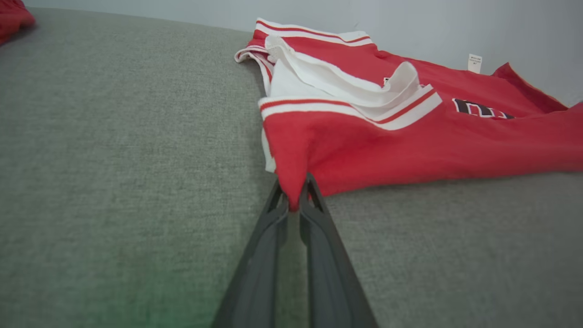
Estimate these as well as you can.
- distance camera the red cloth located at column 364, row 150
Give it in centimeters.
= 12.7
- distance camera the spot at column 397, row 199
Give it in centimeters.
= 12.4
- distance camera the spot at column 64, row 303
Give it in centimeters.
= 6.8
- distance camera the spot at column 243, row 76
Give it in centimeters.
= 17.7
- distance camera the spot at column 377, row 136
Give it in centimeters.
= 12.8
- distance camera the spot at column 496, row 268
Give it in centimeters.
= 11.0
